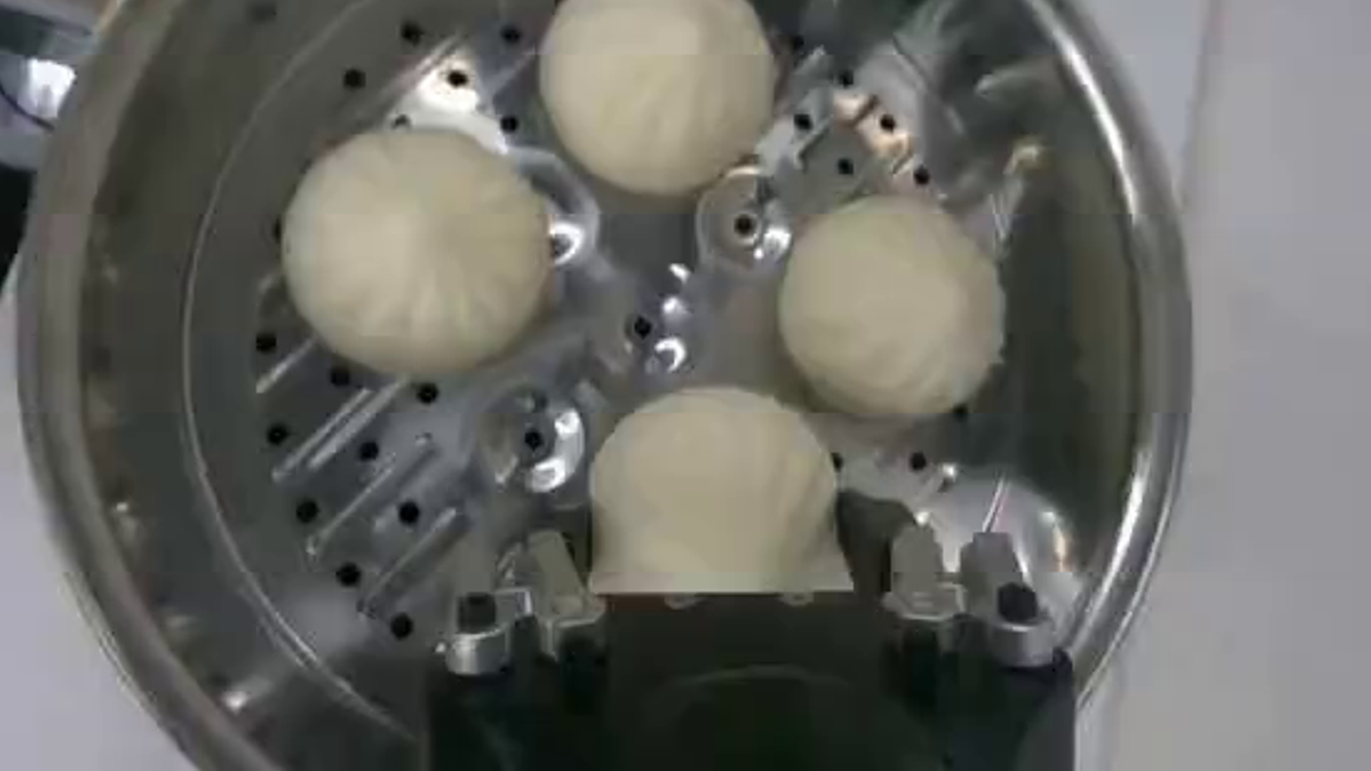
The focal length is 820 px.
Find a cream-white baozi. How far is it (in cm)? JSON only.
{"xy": [416, 264], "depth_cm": 21.1}
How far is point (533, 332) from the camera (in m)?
0.26
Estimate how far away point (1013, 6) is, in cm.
24.0
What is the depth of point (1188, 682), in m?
0.42
